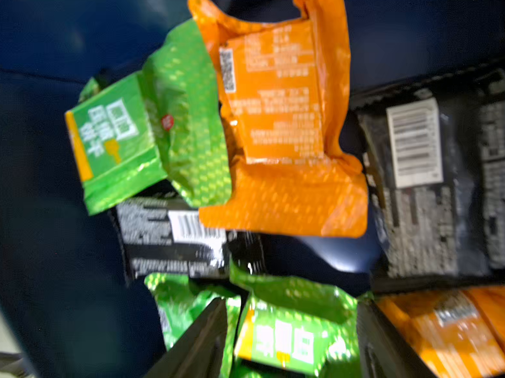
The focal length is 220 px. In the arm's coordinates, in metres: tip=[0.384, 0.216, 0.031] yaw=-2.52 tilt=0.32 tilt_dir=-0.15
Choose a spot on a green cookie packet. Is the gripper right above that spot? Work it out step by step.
Green cookie packet: at (297, 334)
Where the gripper would land: (287, 306)
Error right in the picture ~ 0.005 m
Error up in the picture ~ -0.012 m
Picture right, in the arm's axes = (cos(yaw), sin(yaw)) = (cos(-2.52), sin(-2.52)) = (-0.813, -0.582)
Picture up, in the arm's axes = (-sin(yaw), cos(yaw)) = (0.582, -0.813)
Move = error right * picture right + error up * picture up = 0.005 * (-0.813, -0.582) + (-0.012) * (0.582, -0.813) = (-0.011, 0.007) m
Goal = tip + move = (0.384, 0.216) + (-0.011, 0.007) = (0.373, 0.223) m
Distance to move = sqrt((-0.011)**2 + 0.007**2) = 0.013 m
Lined up (within 0.02 m)? 0.013 < 0.02, so yes
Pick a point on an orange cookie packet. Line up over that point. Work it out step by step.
Orange cookie packet: at (282, 65)
Where the gripper would land: (287, 306)
Error right in the picture ~ -0.003 m
Error up in the picture ~ 0.092 m
Picture right, in the arm's axes = (cos(yaw), sin(yaw)) = (cos(-2.52), sin(-2.52)) = (-0.813, -0.582)
Picture up, in the arm's axes = (-sin(yaw), cos(yaw)) = (0.582, -0.813)
Move = error right * picture right + error up * picture up = -0.003 * (-0.813, -0.582) + 0.092 * (0.582, -0.813) = (0.056, -0.073) m
Goal = tip + move = (0.384, 0.216) + (0.056, -0.073) = (0.440, 0.143) m
Distance to move = sqrt(0.056**2 + (-0.073)**2) = 0.092 m
Lined up before the move (within 0.02 m)? 0.092 >= 0.02, so no
